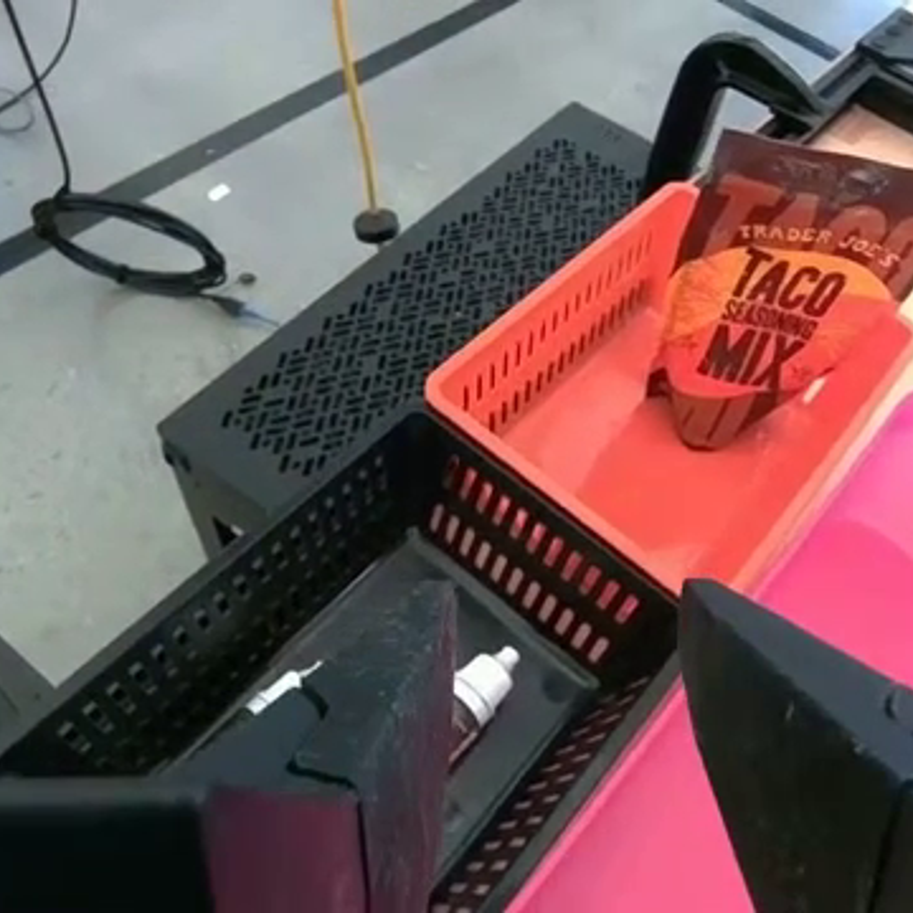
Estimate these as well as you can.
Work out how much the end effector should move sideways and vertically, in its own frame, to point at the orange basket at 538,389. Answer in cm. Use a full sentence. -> Aligning the claw with the orange basket at 538,389 in gripper coordinates takes 0.9 cm to the right and 2.5 cm down.
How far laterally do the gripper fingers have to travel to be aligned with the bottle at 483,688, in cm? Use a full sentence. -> In the left-right direction, the bottle at 483,688 is displaced from the claw by 1.1 cm to the left.
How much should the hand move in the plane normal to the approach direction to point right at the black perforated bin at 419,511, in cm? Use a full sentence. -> To line the gripper up with the black perforated bin at 419,511 in its own frame, it should move 3.3 cm to the left and 5.4 cm down.
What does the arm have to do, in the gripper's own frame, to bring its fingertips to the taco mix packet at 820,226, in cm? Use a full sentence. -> In the end effector's own frame, reaching the taco mix packet at 820,226 takes a move of 9.0 cm to the right, 3.9 cm up and 16.0 cm forward.
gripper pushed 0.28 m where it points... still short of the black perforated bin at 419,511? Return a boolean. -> false
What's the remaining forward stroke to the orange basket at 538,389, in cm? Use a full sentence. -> The along-axis distance from the fingertips to the orange basket at 538,389 works out to 21.1 cm.
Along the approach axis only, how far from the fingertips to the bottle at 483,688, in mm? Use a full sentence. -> The axial distance from the jaws to the bottle at 483,688 is 112 mm.
